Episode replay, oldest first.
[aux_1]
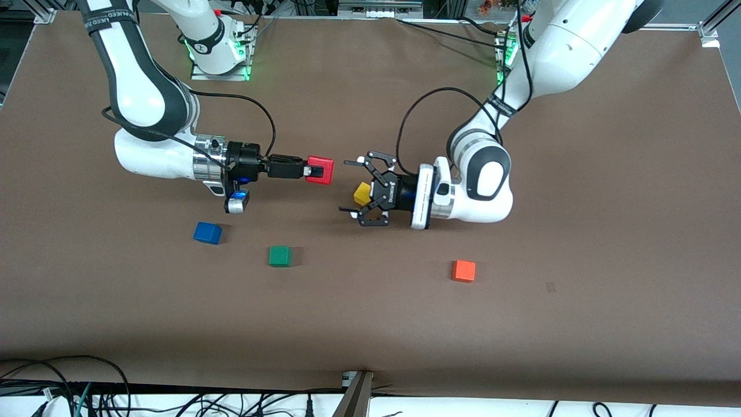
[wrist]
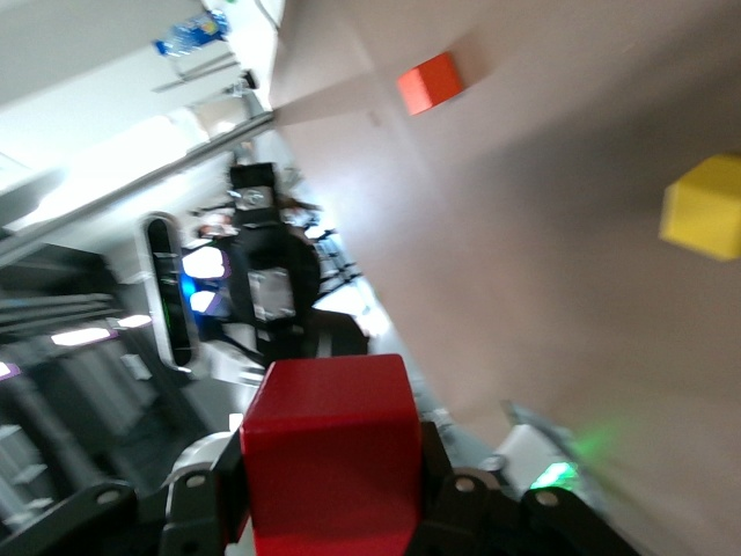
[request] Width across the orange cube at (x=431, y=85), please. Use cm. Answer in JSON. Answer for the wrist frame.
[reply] {"answer_cm": 5.0}
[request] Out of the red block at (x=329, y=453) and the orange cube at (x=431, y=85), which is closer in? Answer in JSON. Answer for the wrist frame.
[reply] {"answer": "red block"}
